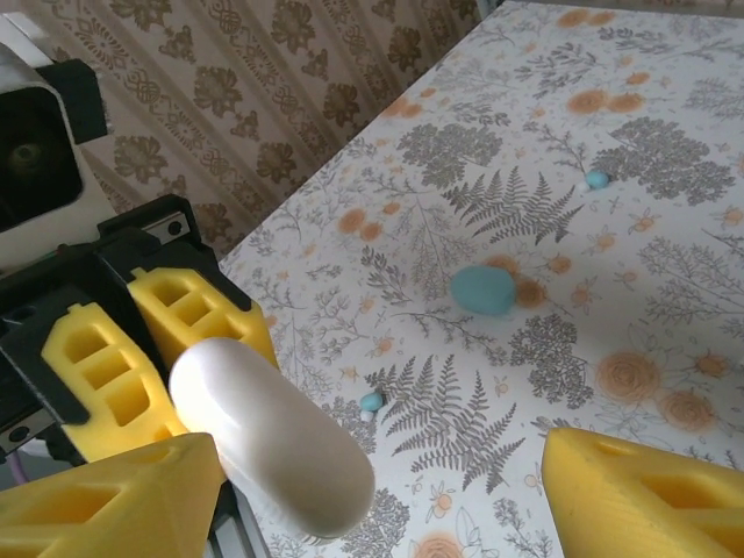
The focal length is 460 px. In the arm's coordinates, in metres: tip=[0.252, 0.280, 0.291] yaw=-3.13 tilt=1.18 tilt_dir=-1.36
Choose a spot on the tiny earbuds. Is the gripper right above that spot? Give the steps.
Tiny earbuds: pixel (595, 179)
Where the gripper would land: below the picture
Error right in the picture: about 0.115 m
Error up in the picture: about 0.316 m
Picture right, in the arm's axes = (cos(yaw), sin(yaw)) = (cos(-3.13), sin(-3.13)) = (-1.000, -0.012)
Picture up, in the arm's axes = (-sin(yaw), cos(yaw)) = (0.012, -1.000)
Move = error right * picture right + error up * picture up = 0.115 * (-1.000, -0.012) + 0.316 * (0.012, -1.000) = (-0.111, -0.317) m
Goal = tip + move = (0.252, 0.280) + (-0.111, -0.317) = (0.141, -0.037) m
Length of the move = sqrt((-0.111)^2 + (-0.317)^2) = 0.336 m
Lined up (within 0.02 m)? 0.336 >= 0.02, so no
